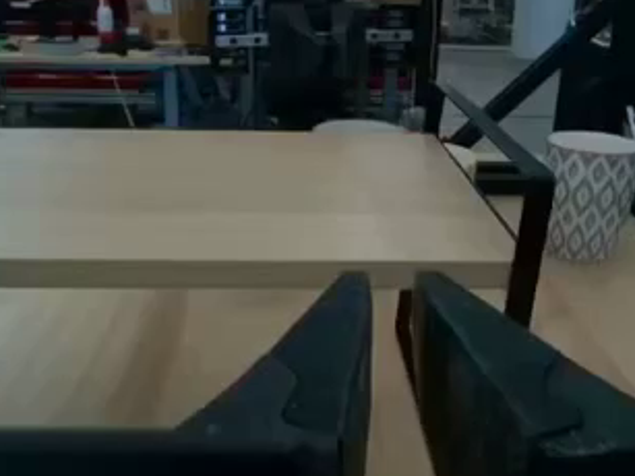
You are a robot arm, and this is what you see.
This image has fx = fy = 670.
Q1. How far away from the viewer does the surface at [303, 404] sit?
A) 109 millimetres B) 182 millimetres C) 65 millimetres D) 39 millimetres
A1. C) 65 millimetres

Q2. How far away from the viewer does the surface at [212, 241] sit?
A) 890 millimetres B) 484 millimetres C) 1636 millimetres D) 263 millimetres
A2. D) 263 millimetres

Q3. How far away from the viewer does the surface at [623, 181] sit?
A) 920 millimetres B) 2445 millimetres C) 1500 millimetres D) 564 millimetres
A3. D) 564 millimetres

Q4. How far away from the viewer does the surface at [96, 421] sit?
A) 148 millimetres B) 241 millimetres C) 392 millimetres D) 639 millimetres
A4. C) 392 millimetres

